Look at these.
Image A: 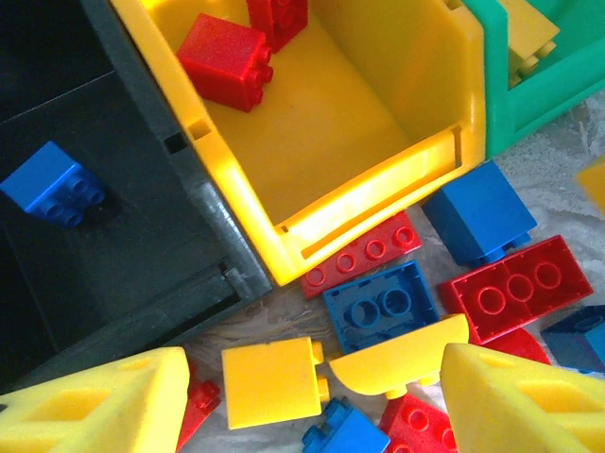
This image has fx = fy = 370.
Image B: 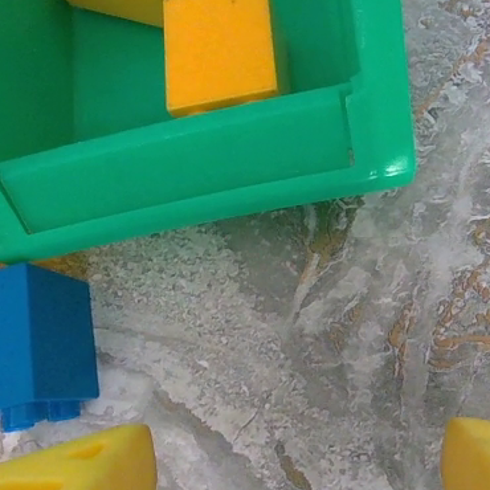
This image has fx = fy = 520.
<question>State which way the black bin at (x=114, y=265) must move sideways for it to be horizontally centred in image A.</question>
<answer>Right.</answer>
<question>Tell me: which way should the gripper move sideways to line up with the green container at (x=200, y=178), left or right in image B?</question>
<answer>Left.</answer>
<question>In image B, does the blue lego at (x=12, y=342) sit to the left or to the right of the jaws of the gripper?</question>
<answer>Left.</answer>
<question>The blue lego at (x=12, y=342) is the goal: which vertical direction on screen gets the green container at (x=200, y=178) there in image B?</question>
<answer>Down.</answer>
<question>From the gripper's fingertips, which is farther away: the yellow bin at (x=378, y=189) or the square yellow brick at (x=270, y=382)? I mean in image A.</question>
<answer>The yellow bin.</answer>
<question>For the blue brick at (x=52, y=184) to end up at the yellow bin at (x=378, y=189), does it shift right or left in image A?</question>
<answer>Right.</answer>
